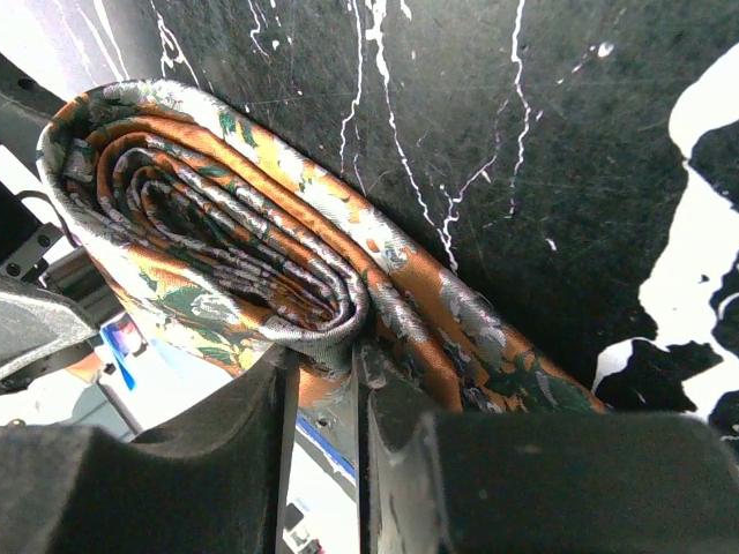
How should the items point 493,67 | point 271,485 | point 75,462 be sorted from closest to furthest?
point 75,462, point 493,67, point 271,485

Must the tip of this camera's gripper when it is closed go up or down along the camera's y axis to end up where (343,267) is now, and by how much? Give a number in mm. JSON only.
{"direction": "up", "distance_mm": 22}

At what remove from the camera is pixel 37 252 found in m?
0.22

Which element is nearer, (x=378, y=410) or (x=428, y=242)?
(x=378, y=410)

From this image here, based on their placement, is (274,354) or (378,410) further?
(274,354)

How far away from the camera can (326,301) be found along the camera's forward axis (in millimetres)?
139

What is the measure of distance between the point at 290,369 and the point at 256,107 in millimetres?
70

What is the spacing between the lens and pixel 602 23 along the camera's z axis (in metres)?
0.06

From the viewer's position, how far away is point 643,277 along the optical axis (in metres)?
0.08

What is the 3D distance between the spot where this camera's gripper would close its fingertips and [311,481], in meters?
0.33

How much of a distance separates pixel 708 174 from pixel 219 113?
0.12m

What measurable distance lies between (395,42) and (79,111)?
0.11 metres

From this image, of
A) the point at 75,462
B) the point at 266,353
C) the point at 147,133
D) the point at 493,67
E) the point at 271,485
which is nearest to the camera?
the point at 75,462

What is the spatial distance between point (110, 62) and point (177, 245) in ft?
0.33

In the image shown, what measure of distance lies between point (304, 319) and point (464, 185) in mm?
59

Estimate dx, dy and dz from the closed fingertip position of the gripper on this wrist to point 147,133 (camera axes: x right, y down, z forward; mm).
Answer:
(-55, -63, 3)

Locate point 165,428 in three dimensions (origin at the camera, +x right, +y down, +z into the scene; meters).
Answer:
(-0.031, 0.023, 0.074)

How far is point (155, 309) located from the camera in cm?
14.3

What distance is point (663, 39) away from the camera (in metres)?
0.06

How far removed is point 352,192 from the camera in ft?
0.40

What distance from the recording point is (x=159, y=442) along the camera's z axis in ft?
0.22

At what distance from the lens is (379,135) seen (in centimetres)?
10.5

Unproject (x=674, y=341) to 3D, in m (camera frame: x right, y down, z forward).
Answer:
(0.049, 0.010, 0.083)

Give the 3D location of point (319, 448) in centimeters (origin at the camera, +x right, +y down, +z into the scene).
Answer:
(-3.2, 10.9, 31.5)

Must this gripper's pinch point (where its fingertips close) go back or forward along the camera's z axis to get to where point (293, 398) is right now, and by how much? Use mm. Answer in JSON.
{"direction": "back", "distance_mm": 23}

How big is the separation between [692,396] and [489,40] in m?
0.07

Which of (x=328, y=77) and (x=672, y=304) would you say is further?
(x=328, y=77)
